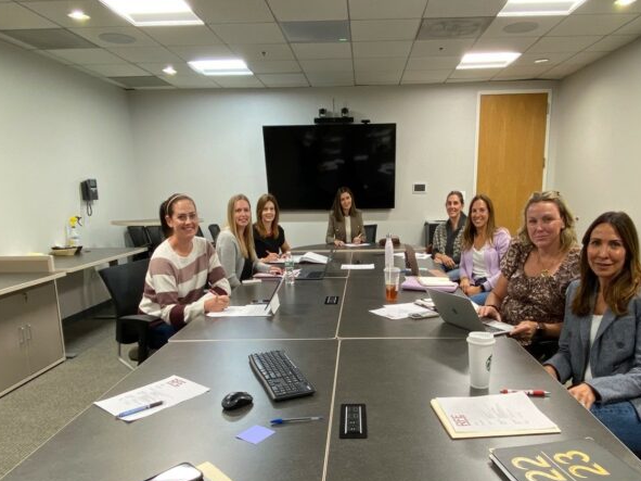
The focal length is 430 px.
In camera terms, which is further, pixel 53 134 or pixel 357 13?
pixel 53 134

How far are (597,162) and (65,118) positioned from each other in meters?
6.03

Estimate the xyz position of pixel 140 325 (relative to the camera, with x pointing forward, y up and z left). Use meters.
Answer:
(2.41, -0.47, 0.97)

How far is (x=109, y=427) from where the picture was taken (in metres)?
1.22

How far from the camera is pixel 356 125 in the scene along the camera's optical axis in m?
6.18

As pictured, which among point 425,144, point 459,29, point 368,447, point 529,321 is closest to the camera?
point 368,447

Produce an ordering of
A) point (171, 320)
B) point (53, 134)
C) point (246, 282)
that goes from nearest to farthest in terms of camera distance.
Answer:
point (171, 320) → point (246, 282) → point (53, 134)

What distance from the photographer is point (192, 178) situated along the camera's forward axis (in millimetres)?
6584

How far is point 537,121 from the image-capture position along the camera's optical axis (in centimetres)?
594

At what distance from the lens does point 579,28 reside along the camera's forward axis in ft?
12.6

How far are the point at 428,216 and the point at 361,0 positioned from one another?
142 inches

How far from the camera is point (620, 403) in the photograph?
1.37m

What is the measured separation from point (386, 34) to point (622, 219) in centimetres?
311

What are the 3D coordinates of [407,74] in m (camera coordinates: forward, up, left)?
(5.52, 2.09, -1.11)

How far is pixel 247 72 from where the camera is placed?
5.43m

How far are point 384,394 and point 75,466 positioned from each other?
831 millimetres

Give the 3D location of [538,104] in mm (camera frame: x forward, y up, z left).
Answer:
(5915, 1876, -3037)

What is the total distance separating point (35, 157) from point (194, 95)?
245 centimetres

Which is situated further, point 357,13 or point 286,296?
point 357,13

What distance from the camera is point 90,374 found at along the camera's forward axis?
3.60 m

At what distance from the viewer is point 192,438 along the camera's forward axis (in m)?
1.14

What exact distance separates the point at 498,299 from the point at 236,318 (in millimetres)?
1469
